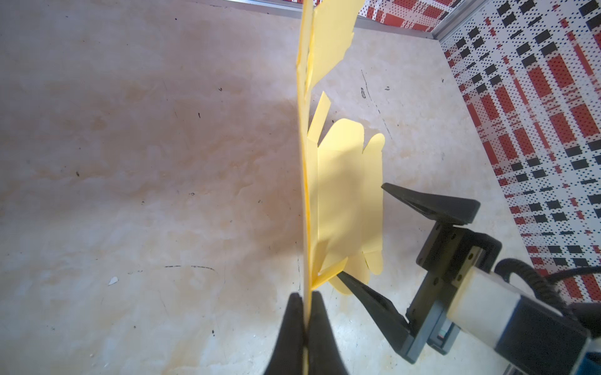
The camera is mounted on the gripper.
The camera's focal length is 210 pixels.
Report the depth value at the spot at (x=241, y=234). [centimetres] Just the number. 25.5
For this photo, is the spot at (x=252, y=185) or the spot at (x=157, y=338) closer to the camera? spot at (x=157, y=338)
What is the true 3D distance from the spot at (x=279, y=295) to the spot at (x=241, y=234)? [centimetres] Just the number. 8.4
How far apart, point to point, are the spot at (x=118, y=238) and the spot at (x=252, y=185)? [centimetres] Just the number. 14.1
Please give distance of the spot at (x=491, y=246) from the spot at (x=151, y=27). [centimetres] Just the number. 43.3
Could you estimate how far the spot at (x=118, y=238) is from the camera? [centimetres] Just the number. 20.6
